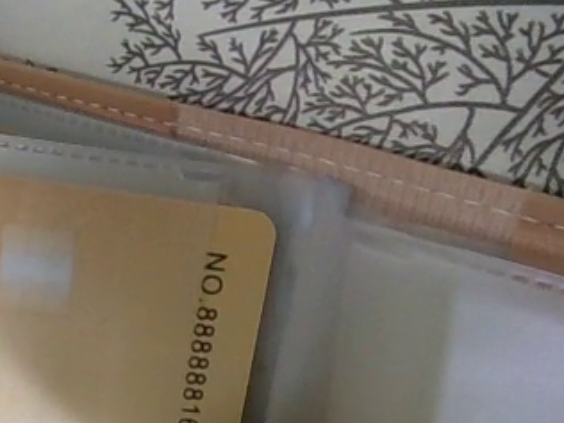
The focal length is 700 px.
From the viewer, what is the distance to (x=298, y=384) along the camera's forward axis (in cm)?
9.3

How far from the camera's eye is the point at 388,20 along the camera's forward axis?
0.08m

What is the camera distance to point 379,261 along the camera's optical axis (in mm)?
87

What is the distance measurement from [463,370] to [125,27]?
64 mm

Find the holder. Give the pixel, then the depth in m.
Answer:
[500, 220], 0.081 m

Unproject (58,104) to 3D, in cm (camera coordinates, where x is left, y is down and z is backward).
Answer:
(3.4, -1.6, -10.3)

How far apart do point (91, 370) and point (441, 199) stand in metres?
0.05

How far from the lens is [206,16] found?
3.62 inches

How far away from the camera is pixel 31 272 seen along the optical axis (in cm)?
8.6

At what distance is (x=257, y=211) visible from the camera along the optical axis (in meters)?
0.09

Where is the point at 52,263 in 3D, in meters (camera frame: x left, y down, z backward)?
(0.029, 0.007, -0.086)

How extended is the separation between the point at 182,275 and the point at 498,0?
0.158ft

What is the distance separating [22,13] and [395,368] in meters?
0.07

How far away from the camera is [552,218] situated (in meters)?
0.08

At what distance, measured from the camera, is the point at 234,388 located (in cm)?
9.1
